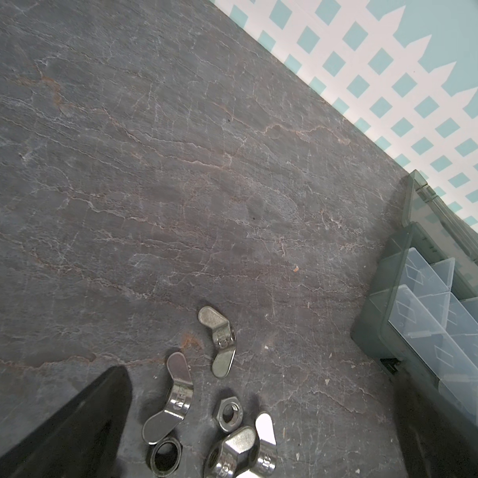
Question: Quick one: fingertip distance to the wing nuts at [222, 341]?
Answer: I'd put it at 13.6 cm.

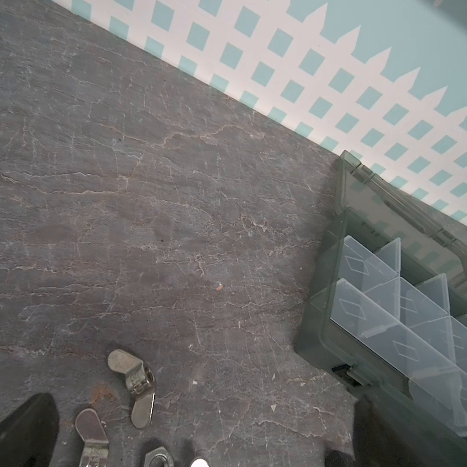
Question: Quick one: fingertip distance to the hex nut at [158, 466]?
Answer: I'd put it at 15.6 cm.

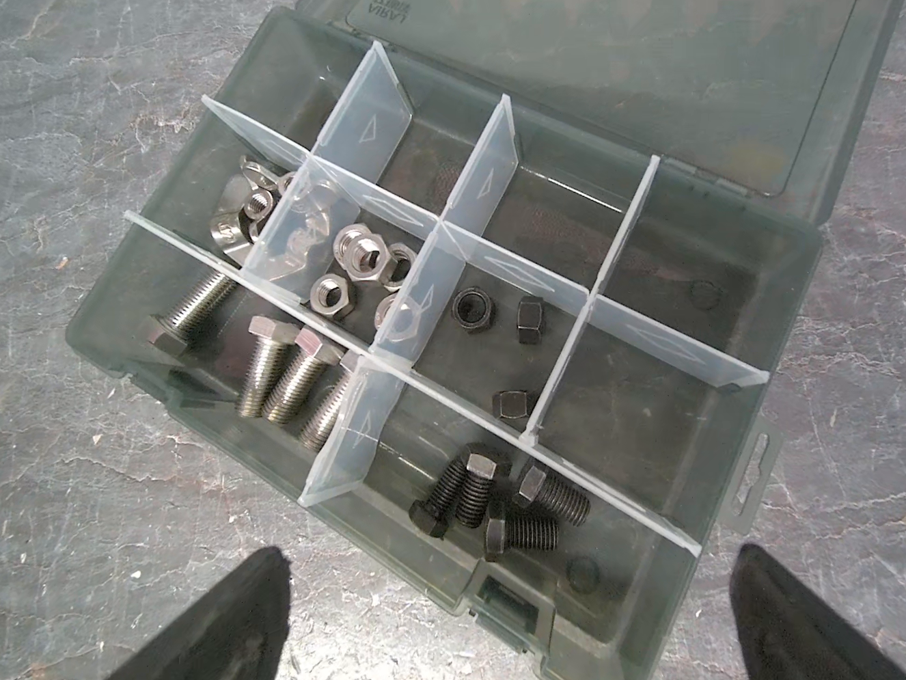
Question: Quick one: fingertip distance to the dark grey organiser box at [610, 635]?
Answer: I'd put it at 14.9 cm.

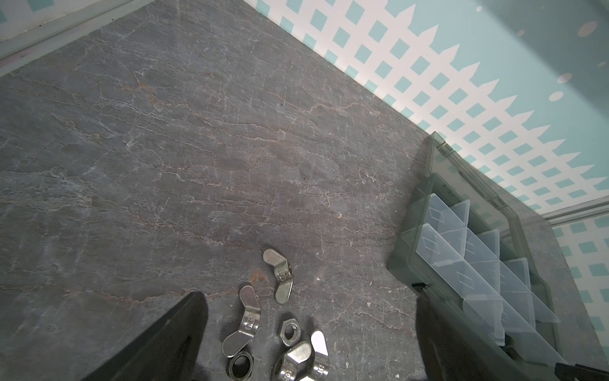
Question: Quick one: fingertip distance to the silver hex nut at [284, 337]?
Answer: I'd put it at 15.1 cm.

